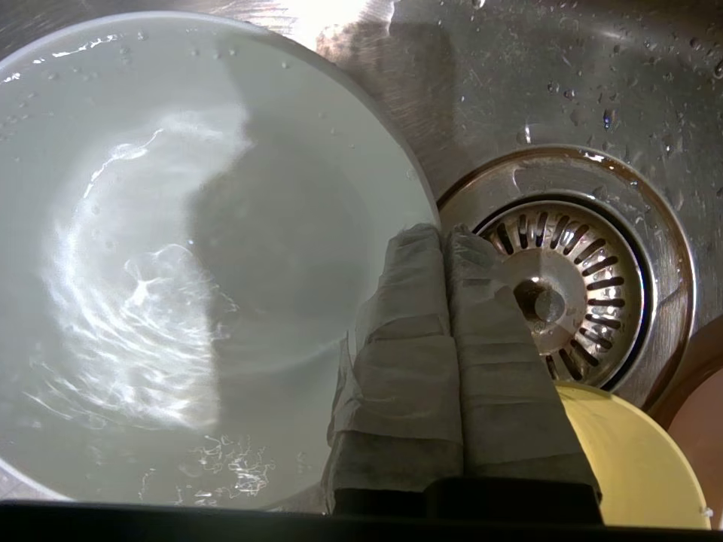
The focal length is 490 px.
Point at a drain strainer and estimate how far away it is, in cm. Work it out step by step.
Location: (569, 266)
Edge pixels: (536, 202), (620, 368)
Size in the image = √((620 - 536)² + (368 - 202)²) = 186 px
True size ≈ 7.6 cm
Distance = focal length · true size / size in the image = 490 · 7.6 / 186 = 20.0 cm
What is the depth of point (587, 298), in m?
0.195
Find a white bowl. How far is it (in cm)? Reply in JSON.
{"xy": [168, 185], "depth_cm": 16.1}
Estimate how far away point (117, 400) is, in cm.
16.5
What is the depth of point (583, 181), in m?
0.187
